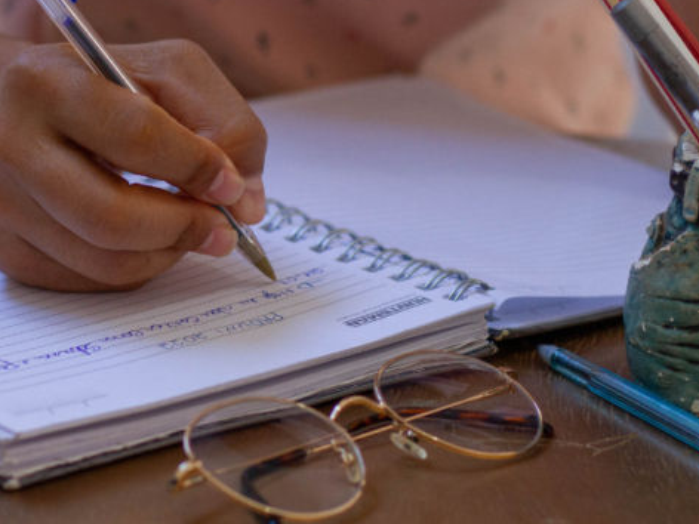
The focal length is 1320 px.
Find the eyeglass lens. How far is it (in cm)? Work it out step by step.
Pixel: (279, 458)
Endpoints: (190, 431), (363, 480)
Span in pixels = √((363 − 190)² + (480 − 431)²) = 180 px
True span ≈ 5.2 cm
Distance = focal length × true span / span in pixels = 1320 × 5.2 / 180 = 38.1 cm
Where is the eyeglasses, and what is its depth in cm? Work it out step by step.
Pixel: (328, 449)
Endpoints: (174, 475), (532, 398)
Span in pixels = √((532 − 174)² + (475 − 398)²) = 366 px
True span ≈ 11.0 cm
Distance = focal length × true span / span in pixels = 1320 × 11.0 / 366 = 39.7 cm
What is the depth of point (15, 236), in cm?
47.0
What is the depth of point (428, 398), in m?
0.419
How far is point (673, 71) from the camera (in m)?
0.384
